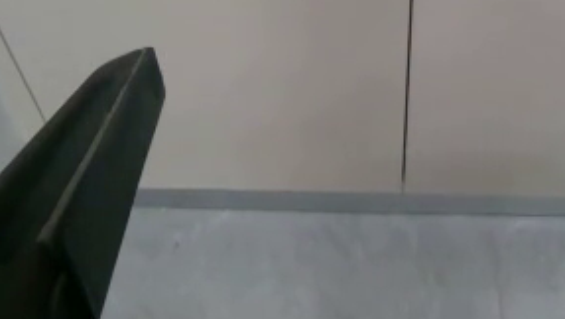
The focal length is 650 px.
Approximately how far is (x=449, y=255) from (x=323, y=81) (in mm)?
299

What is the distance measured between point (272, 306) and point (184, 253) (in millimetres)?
133

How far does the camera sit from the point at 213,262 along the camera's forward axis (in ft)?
2.650

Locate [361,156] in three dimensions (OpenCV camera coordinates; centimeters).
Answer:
(8.5, -0.4, 68.7)

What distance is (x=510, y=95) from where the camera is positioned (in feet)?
1.954

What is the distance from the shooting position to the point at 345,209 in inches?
32.89

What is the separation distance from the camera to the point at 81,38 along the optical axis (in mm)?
602

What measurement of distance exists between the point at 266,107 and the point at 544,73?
26.7 cm

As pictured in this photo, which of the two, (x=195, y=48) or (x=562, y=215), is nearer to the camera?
(x=195, y=48)

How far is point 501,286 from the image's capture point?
2.436 feet

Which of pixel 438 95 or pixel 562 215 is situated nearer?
pixel 438 95

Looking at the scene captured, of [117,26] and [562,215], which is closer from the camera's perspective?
[117,26]

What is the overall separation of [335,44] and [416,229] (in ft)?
1.065

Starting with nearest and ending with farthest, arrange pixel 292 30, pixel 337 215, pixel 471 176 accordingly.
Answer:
pixel 292 30
pixel 471 176
pixel 337 215

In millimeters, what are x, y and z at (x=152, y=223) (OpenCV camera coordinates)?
(-160, 78, 852)

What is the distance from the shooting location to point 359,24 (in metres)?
0.552

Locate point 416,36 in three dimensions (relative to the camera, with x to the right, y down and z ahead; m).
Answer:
(0.118, -0.108, 0.554)

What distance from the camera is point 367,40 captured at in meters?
0.565

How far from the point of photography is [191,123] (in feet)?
2.210

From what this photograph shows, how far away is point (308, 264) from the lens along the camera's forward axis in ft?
2.595

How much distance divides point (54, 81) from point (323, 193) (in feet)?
1.101

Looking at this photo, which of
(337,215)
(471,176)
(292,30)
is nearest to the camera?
(292,30)

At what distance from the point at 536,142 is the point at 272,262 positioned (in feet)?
1.120
